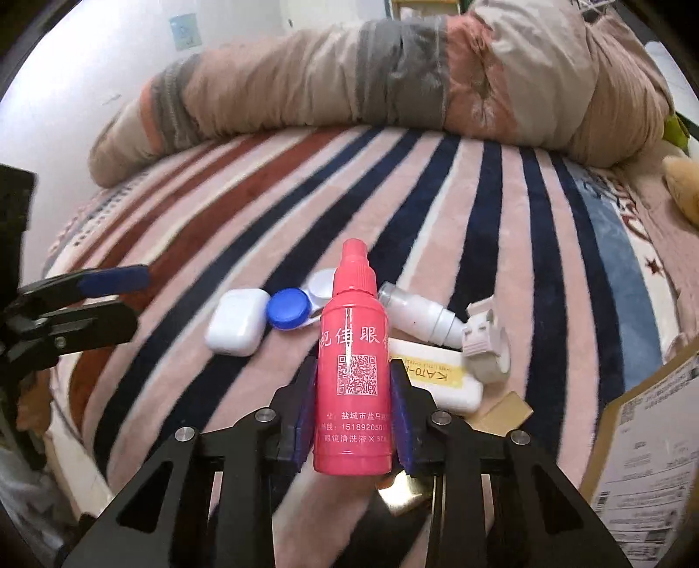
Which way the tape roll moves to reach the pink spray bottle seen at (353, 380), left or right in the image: left.
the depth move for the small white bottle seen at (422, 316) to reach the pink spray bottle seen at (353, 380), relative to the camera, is closer
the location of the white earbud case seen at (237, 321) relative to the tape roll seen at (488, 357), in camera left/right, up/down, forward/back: 14.5 cm left, 1.4 cm up and 4.8 cm forward
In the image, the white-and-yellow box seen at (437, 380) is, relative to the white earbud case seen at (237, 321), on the right.
